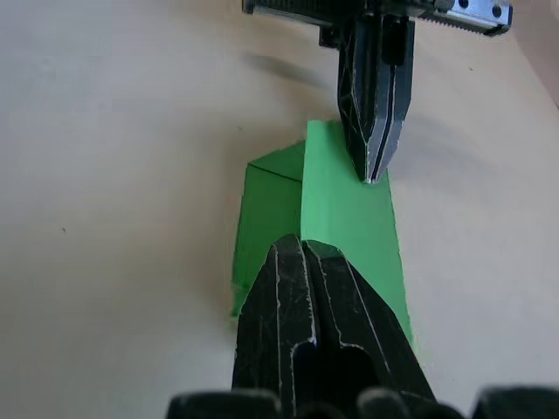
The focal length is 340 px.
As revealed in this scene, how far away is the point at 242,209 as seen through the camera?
12.5 centimetres

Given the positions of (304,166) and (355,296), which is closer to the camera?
(355,296)

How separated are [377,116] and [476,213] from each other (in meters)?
0.083

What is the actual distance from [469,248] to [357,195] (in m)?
0.068

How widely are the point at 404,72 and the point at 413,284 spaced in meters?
0.088

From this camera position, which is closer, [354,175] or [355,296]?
[355,296]

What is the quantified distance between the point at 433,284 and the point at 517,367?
0.047 meters

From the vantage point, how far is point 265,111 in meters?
0.156

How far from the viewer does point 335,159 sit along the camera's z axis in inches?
5.55

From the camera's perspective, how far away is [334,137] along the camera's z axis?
0.482ft

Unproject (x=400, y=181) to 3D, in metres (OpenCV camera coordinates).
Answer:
(0.056, -0.012, 0.160)

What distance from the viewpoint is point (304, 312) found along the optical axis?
0.063 m

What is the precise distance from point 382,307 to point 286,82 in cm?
13.5

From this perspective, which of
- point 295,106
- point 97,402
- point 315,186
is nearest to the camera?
point 97,402

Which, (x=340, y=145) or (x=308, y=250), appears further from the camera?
(x=340, y=145)

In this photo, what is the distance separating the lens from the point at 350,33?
0.475ft

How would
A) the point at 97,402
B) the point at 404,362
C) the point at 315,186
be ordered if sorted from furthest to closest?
the point at 315,186
the point at 97,402
the point at 404,362

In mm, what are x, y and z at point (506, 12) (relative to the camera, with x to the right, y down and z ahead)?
(95, -82, 142)

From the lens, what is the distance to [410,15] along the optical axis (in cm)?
13.8

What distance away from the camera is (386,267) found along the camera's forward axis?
12.8cm

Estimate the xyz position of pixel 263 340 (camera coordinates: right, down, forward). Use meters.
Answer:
(-0.003, 0.023, 0.059)

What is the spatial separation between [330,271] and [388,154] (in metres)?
0.090

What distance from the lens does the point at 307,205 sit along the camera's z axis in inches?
4.70
